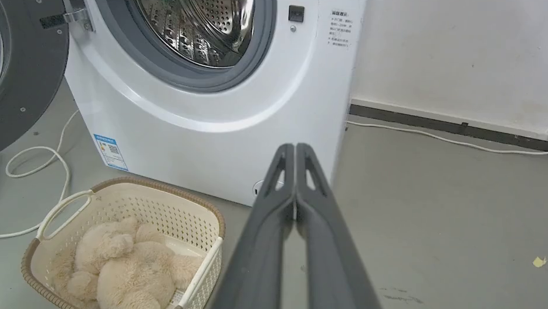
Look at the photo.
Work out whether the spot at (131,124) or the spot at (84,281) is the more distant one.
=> The spot at (131,124).
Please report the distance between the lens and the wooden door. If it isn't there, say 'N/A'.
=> N/A
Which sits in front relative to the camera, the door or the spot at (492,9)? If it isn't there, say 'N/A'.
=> The door.
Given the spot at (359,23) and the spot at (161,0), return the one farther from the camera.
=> The spot at (161,0).
